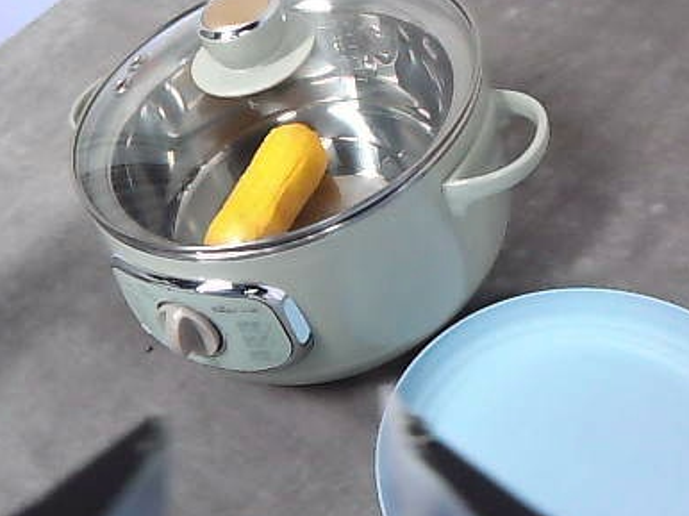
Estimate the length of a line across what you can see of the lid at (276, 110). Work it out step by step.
Real size ≈ 23.7 cm
Endpoints: (89, 205), (466, 16)
Apparent size = √((466 − 89)² + (205 − 16)²) = 422 px
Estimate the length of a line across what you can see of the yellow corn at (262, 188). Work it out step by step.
Real size ≈ 4.2 cm
Endpoints: (241, 175), (298, 211)
Apparent size = √((298 − 241)² + (211 − 175)²) = 67 px
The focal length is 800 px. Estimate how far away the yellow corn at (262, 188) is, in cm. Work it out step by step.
Depth = focal length × real size ÷ apparent size = 800 × 4.2 ÷ 67 = 50.1 cm
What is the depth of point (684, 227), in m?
0.481
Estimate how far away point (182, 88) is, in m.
0.529
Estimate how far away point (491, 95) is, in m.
0.423
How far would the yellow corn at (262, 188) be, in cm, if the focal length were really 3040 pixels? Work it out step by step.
Depth = focal length × real size ÷ apparent size = 3040 × 4.2 ÷ 67 = 190.6 cm
